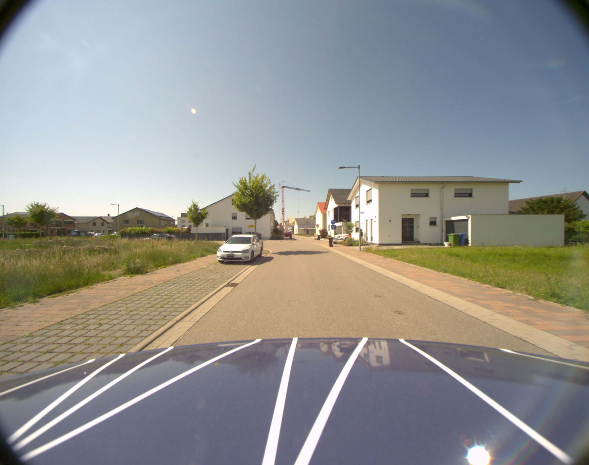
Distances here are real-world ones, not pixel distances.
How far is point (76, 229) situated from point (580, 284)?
10318 centimetres

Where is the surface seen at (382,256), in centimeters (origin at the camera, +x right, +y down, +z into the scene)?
(529, 130, 1259)

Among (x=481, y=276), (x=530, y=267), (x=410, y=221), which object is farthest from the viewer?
(x=410, y=221)

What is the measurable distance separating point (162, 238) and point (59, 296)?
18.3 m

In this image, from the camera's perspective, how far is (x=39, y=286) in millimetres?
5117

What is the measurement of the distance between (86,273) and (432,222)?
74.7 feet

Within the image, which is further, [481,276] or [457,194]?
[457,194]

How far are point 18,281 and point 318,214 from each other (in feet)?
177

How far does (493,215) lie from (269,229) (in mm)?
31863

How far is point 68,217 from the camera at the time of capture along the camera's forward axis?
67.1 m

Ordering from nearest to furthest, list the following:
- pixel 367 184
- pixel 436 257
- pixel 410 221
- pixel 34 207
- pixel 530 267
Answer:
1. pixel 436 257
2. pixel 530 267
3. pixel 410 221
4. pixel 367 184
5. pixel 34 207

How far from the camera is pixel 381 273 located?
8.06 metres

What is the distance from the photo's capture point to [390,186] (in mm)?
18602

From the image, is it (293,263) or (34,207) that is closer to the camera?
(293,263)

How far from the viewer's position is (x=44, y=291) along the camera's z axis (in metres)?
4.98

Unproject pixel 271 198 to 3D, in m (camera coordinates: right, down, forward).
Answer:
(-1.83, -2.78, 15.89)

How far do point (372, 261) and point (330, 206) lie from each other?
106 ft

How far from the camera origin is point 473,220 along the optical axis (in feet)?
51.5

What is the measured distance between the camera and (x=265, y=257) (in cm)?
1476

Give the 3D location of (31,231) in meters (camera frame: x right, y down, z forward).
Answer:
(-72.14, -1.05, 56.49)

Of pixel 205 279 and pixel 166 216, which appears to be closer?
pixel 205 279

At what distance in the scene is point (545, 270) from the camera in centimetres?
1210

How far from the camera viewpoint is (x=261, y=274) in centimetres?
852
